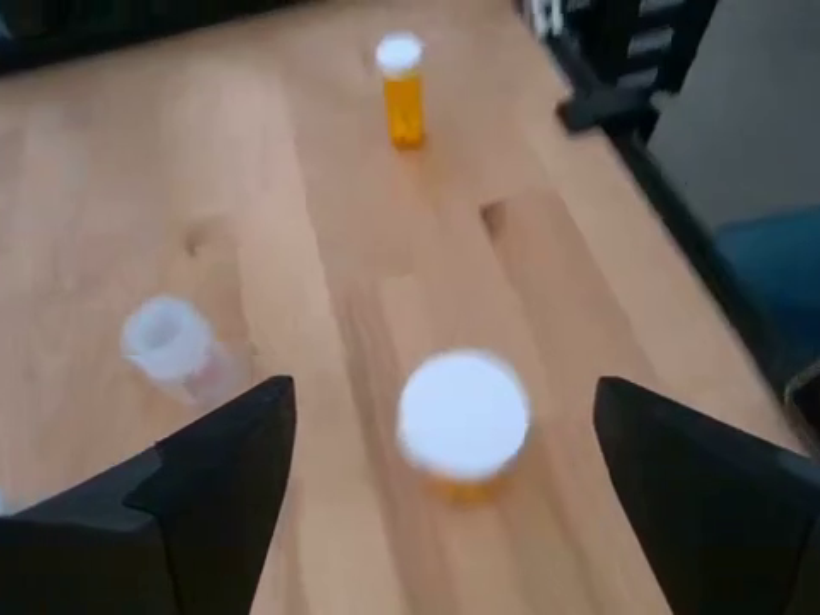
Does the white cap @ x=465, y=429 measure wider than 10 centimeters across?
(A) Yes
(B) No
(B)
